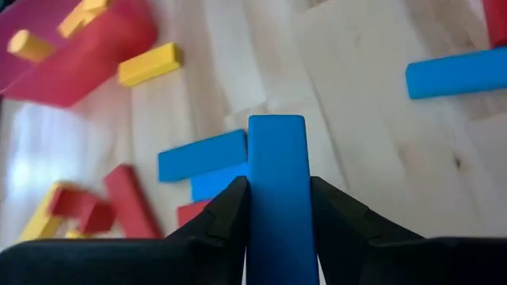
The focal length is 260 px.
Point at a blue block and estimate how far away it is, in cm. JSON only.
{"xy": [280, 249], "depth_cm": 8.8}
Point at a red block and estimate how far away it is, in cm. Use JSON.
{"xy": [136, 218], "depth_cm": 23.6}
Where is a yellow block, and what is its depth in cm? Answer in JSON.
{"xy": [159, 60], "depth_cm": 27.8}
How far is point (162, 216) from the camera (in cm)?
24.3
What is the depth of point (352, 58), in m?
0.22
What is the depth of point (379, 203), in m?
0.18
